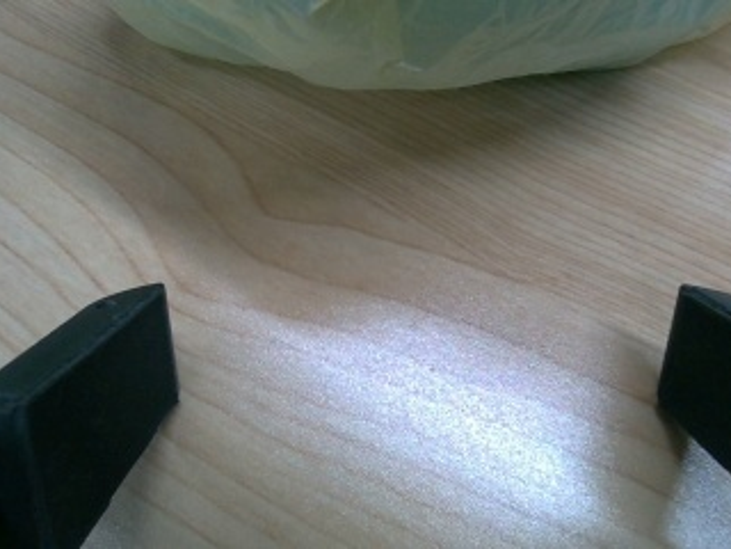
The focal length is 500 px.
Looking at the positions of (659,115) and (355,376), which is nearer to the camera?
(355,376)

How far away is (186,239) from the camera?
114 mm

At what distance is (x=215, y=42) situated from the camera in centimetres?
11.6

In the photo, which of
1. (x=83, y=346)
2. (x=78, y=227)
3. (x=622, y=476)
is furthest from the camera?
(x=78, y=227)

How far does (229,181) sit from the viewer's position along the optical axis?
12.1 centimetres

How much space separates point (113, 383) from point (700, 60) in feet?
0.54

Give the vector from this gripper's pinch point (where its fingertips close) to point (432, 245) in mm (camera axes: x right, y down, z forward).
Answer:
(5, -13, 1)

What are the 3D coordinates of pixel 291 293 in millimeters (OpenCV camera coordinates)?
(-16, 4, 108)

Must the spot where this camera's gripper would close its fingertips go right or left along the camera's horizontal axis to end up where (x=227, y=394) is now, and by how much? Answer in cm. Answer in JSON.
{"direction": "left", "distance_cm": 3.8}

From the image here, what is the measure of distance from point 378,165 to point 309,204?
2.0 cm

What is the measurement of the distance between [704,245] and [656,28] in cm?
4.9

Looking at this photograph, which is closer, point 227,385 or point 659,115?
point 227,385

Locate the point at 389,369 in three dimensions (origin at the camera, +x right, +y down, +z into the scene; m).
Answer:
(0.005, 0.019, 0.101)

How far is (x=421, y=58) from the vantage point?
93 mm

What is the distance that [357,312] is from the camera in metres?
0.11

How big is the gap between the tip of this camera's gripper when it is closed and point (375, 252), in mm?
14

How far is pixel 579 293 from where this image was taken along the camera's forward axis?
0.11 meters

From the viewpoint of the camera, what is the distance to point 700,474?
0.09m

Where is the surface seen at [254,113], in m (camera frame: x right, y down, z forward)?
(-0.029, -0.042, 0.131)

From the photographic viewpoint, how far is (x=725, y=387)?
7.1 cm

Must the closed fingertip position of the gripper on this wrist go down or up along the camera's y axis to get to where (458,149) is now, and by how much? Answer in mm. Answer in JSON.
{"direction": "up", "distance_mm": 38}

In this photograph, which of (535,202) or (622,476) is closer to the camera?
(622,476)

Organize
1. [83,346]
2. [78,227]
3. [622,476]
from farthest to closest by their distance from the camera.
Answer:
[78,227] → [622,476] → [83,346]

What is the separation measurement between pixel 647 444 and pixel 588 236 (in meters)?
0.05

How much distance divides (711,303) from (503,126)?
2.79 inches

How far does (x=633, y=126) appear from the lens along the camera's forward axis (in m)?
0.13

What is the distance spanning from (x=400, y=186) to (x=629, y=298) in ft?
0.19
